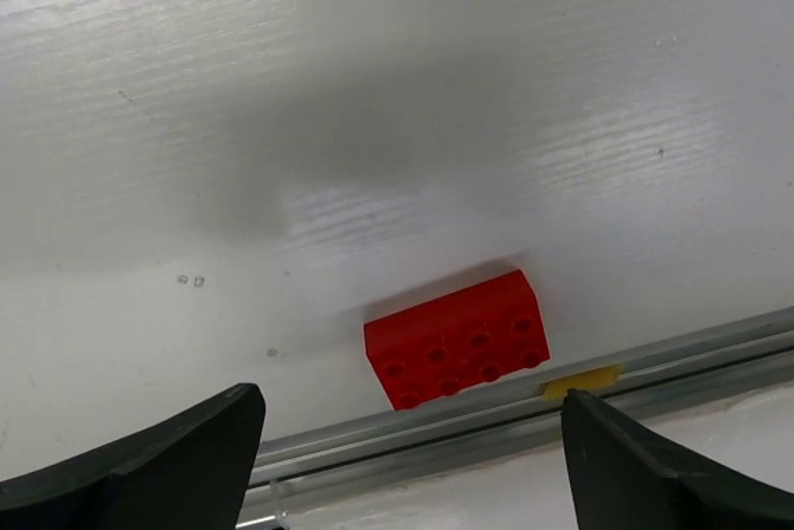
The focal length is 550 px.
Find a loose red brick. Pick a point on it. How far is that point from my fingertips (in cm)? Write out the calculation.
Where the fingertips would meet: pixel (405, 398), depth ≈ 14.9 cm
Loose red brick: pixel (458, 339), depth ≈ 19.4 cm
Ahead = object depth - fingertip depth = 19.4 - 14.9 = 4.5 cm
Right of the fingertips ≈ 1.7 cm
Down from the fingertips ≈ -1.6 cm
Straight-line distance = sqrt(ahead^2 + right^2 + down^2) = sqrt(4.5^2 + 1.7^2 + (-1.6)^2) = 5.1 cm
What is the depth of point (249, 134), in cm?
16.1
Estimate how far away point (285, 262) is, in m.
0.188
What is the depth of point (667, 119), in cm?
17.7
